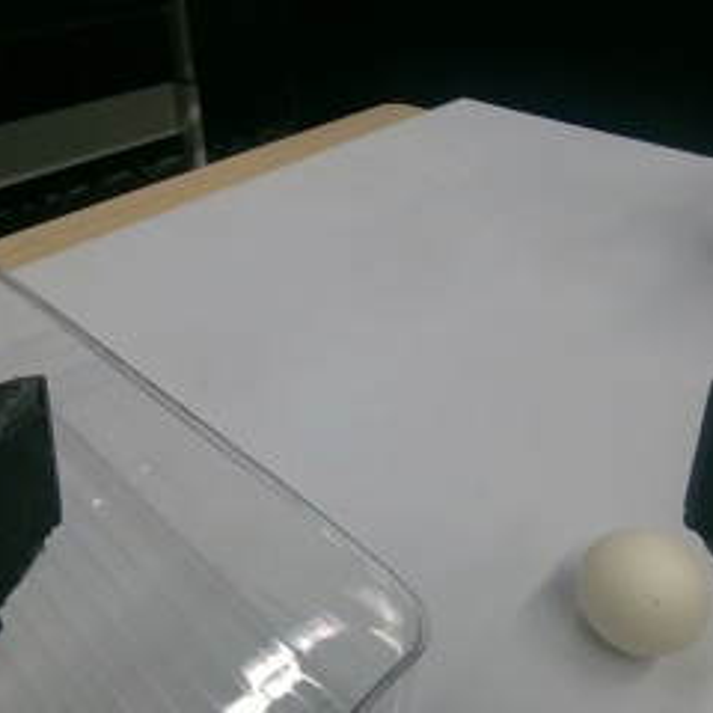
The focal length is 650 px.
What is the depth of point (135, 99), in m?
1.86
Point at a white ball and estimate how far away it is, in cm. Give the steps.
Location: (646, 604)
Edge pixels: (580, 594), (708, 594)
Size in pixels = 708 − 580 = 128 px
True size ≈ 3.9 cm
Distance from the camera = focal length × true size / size in pixels = 650 × 3.9 / 128 = 19.8 cm
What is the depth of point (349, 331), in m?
0.37
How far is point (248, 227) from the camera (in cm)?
47.9
